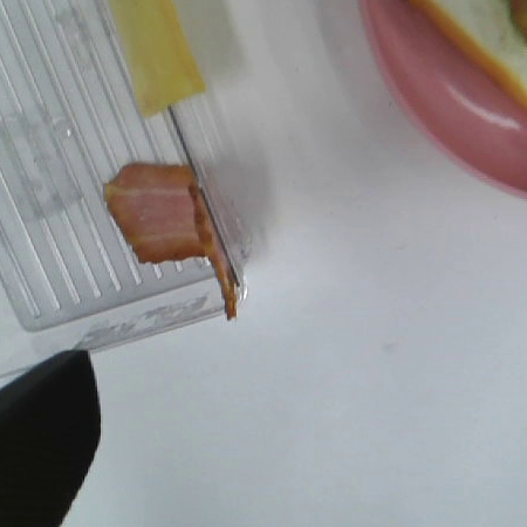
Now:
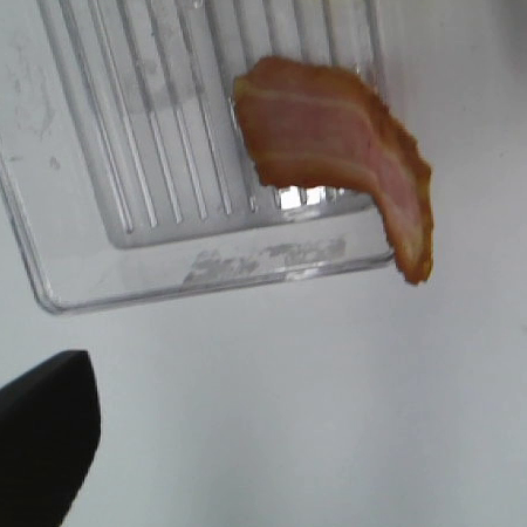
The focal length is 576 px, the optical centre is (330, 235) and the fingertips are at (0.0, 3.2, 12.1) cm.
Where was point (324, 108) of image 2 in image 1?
[181, 197]
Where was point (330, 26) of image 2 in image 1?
[176, 135]
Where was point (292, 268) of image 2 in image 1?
[160, 324]
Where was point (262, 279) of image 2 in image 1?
[135, 336]
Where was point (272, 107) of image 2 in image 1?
[137, 201]
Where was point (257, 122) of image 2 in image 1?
[127, 214]
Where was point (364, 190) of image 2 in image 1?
[207, 253]
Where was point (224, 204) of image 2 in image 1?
[113, 283]
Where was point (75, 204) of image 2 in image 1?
out of view
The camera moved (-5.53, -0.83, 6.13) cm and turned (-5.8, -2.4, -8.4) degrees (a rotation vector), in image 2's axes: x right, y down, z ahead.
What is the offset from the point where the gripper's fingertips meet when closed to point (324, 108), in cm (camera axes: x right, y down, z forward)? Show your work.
Match in image 1: (181, 197)
Lens distortion: small
Corrected for the turn = (181, 197) rotated by (5.8, 2.4, 8.4) degrees = (216, 119)
Disparity in x = 216 − 324 = -108 px
Pixels from centre = 216 − 330 = -114 px
Depth = (focal length × move right − pixels from centre × move ahead) ÷ disparity = (576 × (-5.53) − (-114) × 6.13) ÷ (-108) = (-3185.28 − (-698.82)) ÷ (-108) = -2486.46 ÷ (-108) = 23.0 cm
Right of the camera = (x − centre x) × depth ÷ focal length = (324 − 330) × 23.0 ÷ 576 = -0.2 cm
Down from the camera = (y − centre y) × depth ÷ focal length = (108 − 235) × 23.0 ÷ 576 = -5.1 cm
From the fingertips = (right, down, depth) − fingertips = (-0.2, -5.1, 23.0) − (0.0, 3.2, 12.1) = (-0.2, -8.3, 10.9) cm
Between the fingers? no
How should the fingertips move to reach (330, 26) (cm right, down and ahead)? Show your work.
Match in image 1: (176, 135)
Lens distortion: small
Corrected for the turn = (176, 135) rotated by (5.8, 2.4, 8.4) degrees = (219, 55)
Disparity in x = 219 − 330 = -111 px
Pixels from centre = 219 − 330 = -111 px
Depth = (focal length × move right − pixels from centre × move ahead) ÷ disparity = (576 × (-5.53) − (-111) × 6.13) ÷ (-111) = (-3185.28 − (-680.43)) ÷ (-111) = -2504.85 ÷ (-111) = 22.6 cm
Right of the camera = (x − centre x) × depth ÷ focal length = (330 − 330) × 22.6 ÷ 576 = 0.0 cm
Down from the camera = (y − centre y) × depth ÷ focal length = (26 − 235) × 22.6 ÷ 576 = -8.2 cm
From the fingertips = (right, down, depth) − fingertips = (0.0, -8.2, 22.6) − (0.0, 3.2, 12.1) = (0.0, -11.4, 10.5) cm
Between the fingers? no
